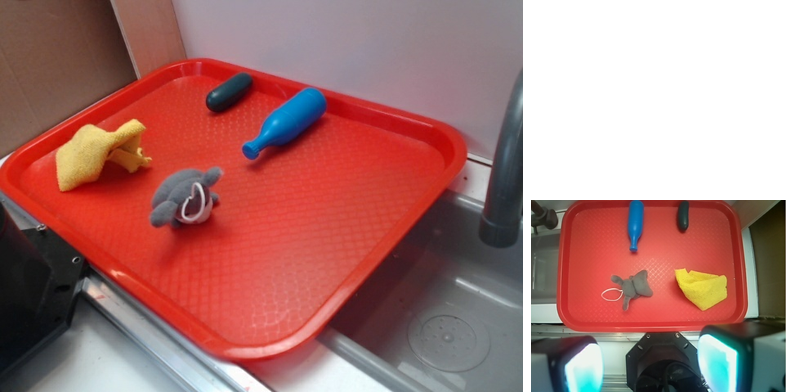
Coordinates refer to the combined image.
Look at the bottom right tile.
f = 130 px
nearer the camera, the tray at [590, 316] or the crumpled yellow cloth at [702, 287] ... the crumpled yellow cloth
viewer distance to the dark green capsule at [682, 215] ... 10.7 in
